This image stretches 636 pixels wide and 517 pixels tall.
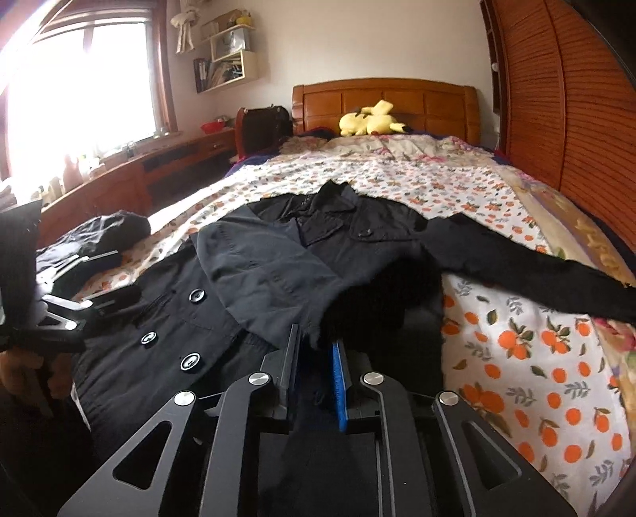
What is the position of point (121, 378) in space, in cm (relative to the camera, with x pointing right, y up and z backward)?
(-21.8, -12.0, -18.7)

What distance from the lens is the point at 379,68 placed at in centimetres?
138.2

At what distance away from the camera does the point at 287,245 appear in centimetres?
40.0

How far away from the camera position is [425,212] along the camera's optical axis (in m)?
0.49

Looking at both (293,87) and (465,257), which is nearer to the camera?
(465,257)

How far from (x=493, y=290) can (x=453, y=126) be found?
171.6cm

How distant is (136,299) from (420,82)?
206.0 cm

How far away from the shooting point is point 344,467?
0.396ft

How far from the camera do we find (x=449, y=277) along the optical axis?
30.6 cm

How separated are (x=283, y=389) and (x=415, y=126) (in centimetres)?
191.9

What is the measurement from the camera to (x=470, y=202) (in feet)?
1.73

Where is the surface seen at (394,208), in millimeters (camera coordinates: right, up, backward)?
(156, 128, -472)

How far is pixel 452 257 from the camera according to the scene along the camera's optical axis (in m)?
0.30

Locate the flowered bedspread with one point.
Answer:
(537, 358)

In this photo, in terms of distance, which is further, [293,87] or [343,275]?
[293,87]

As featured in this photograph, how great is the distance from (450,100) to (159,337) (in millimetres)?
2071

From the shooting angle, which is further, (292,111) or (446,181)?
(292,111)

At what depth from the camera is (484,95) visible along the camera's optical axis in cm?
118.7
